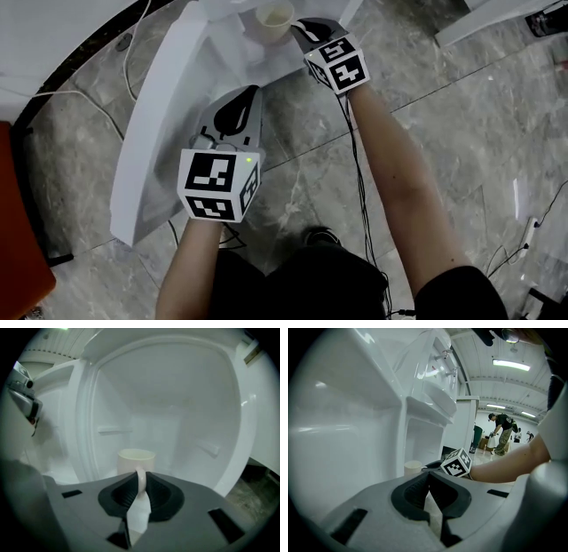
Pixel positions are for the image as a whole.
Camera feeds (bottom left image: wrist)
How long would a straight line from the spot at x=107, y=397 to the spot at x=86, y=428 be?
[A] 5.0 centimeters
[B] 2.6 centimeters
[C] 17.7 centimeters
[D] 9.4 centimeters
Answer: [D] 9.4 centimeters
Which is closer to where the photo was taken from, the spot at x=104, y=473 or the spot at x=92, y=413?
[A] the spot at x=92, y=413
[B] the spot at x=104, y=473
Answer: [A] the spot at x=92, y=413
Estimate the camera's range to the spot at x=107, y=397.
[A] 8.8 centimeters
[B] 14.0 centimeters
Answer: [B] 14.0 centimeters
Give the 3D distance separating the spot at x=104, y=447 and the spot at x=104, y=473.
[A] 14.6 centimeters
[B] 8.3 centimeters
Answer: [B] 8.3 centimeters
between the spot at x=86, y=428 and the spot at x=114, y=453 which is further from camera
[A] the spot at x=114, y=453
[B] the spot at x=86, y=428
Answer: [A] the spot at x=114, y=453
If I'm looking through this camera, how far away is the spot at x=157, y=442?
[A] 33.5 centimeters
[B] 23.0 centimeters
Answer: [B] 23.0 centimeters
Tell me how far into the scene the spot at x=104, y=447 sits, measured from the camera.
[A] 112.2 centimeters
[B] 31.4 centimeters
[C] 16.6 centimeters
[D] 59.3 centimeters
Answer: [C] 16.6 centimeters
